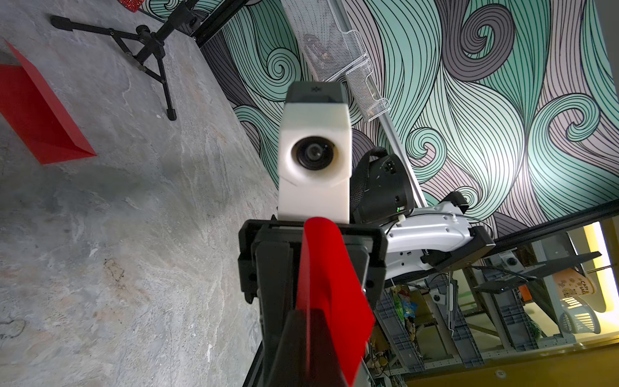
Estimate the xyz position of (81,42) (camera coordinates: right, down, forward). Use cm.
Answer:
(-36.5, -23.7, 35.3)

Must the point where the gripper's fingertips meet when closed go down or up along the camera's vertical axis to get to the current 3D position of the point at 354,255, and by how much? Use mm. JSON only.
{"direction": "up", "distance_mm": 19}

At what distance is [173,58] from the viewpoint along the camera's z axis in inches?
21.50

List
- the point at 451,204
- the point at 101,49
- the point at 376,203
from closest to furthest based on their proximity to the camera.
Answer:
the point at 376,203
the point at 451,204
the point at 101,49

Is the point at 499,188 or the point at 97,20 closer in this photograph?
the point at 97,20

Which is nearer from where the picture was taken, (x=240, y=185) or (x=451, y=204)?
(x=451, y=204)

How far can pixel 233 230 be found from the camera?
1.598 ft

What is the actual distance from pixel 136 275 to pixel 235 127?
499 millimetres

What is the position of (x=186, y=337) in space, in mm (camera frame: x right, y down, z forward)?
(-172, 189, 311)

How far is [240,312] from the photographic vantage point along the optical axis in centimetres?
41.4

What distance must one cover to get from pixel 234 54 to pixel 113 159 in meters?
0.562

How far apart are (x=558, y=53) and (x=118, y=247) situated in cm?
103.1

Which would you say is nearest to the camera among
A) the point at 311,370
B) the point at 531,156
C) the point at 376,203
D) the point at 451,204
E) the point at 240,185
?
the point at 311,370

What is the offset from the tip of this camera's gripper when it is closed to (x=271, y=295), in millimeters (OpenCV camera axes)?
(-16, -7, 8)

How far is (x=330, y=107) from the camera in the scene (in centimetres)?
9.9

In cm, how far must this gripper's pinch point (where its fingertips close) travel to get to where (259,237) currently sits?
5.7

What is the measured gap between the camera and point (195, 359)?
0.310 meters

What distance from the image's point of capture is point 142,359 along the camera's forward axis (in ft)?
0.851

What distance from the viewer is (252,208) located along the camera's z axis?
587 mm

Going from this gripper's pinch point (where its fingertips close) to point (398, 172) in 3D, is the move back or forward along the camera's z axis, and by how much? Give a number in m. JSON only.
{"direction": "forward", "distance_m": 0.112}

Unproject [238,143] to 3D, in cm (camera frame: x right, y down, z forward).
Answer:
(-20.3, -15.3, 65.9)

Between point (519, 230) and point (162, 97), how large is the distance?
1.075 meters

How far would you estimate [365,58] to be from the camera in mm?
587

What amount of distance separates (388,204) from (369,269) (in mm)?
82

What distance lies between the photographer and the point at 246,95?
755mm

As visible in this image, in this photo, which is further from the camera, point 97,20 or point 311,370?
point 97,20

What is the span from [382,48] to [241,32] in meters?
0.448
